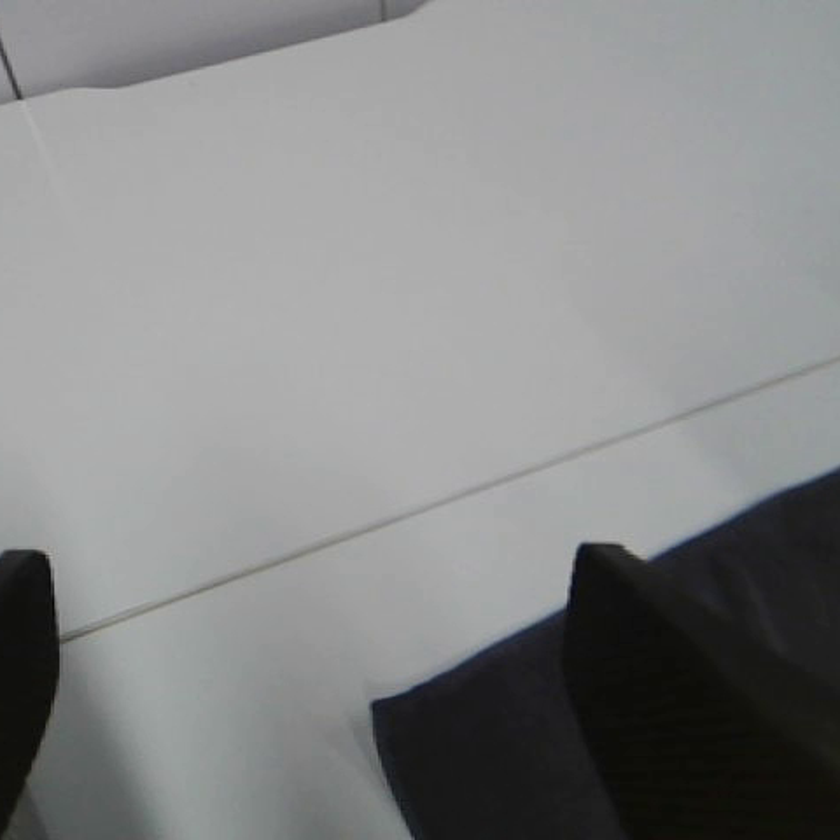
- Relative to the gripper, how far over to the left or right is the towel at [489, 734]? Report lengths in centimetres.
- The left/right displacement of the towel at [489, 734] relative to the tool tip is 9.0 cm to the right.
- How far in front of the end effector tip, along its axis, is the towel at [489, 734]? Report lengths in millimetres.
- In the gripper's forward direction, the gap from the tips to the towel at [489, 734] measures 226 mm.
